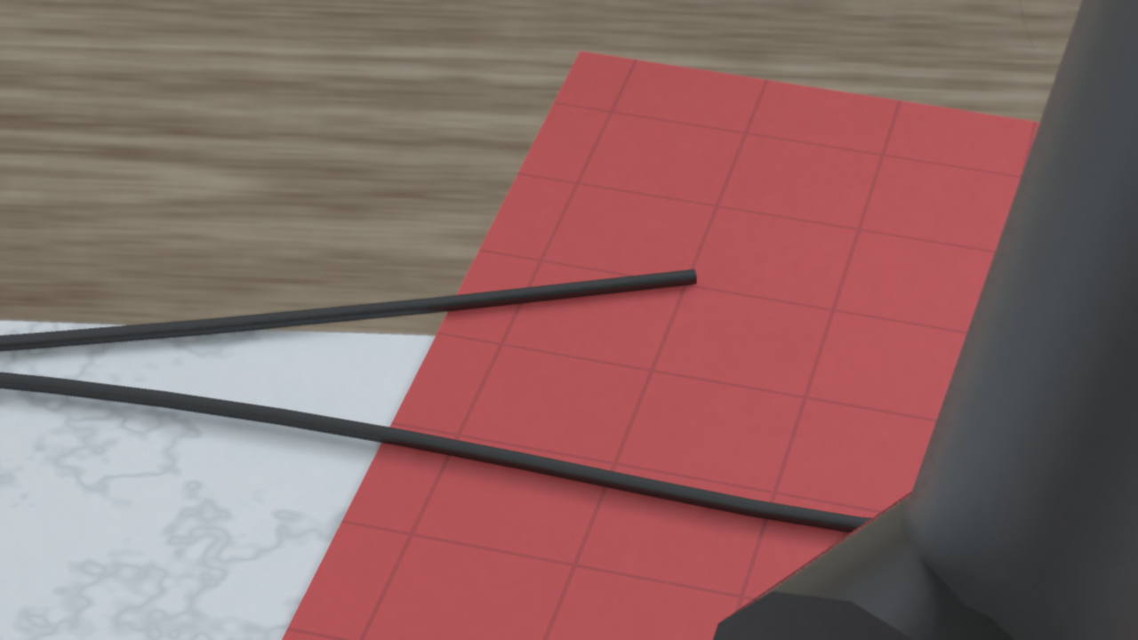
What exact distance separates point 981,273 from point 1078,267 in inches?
12.95

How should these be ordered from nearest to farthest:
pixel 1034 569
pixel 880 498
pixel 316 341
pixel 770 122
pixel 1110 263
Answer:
pixel 1110 263 → pixel 1034 569 → pixel 880 498 → pixel 316 341 → pixel 770 122

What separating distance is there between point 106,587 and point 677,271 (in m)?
0.142

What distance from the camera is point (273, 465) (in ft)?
1.790

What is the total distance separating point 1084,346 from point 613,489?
26.7 cm

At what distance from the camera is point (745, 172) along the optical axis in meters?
0.631

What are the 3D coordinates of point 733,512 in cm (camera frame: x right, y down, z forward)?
(3.0, 3.5, 53.6)

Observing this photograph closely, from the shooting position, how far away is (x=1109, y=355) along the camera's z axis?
278mm

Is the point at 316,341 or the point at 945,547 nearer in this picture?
the point at 945,547

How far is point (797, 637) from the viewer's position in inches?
12.41

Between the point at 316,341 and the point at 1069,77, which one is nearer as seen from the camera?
the point at 1069,77

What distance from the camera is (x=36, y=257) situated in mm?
1011

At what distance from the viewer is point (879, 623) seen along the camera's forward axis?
11.98 inches

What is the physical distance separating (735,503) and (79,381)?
12.8cm

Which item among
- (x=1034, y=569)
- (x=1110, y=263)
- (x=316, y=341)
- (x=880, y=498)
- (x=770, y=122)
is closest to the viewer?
(x=1110, y=263)

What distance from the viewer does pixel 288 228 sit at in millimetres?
1002

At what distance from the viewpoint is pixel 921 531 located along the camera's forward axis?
1.025 ft

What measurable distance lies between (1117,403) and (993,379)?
0.016 metres

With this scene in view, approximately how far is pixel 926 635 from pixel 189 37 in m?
0.688

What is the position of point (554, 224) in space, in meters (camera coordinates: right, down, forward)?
(-0.003, -0.020, 0.613)

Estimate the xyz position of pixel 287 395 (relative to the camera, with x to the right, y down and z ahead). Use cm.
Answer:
(-5.4, 1.4, 56.3)

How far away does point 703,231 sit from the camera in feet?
2.009

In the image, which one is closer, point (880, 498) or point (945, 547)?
point (945, 547)
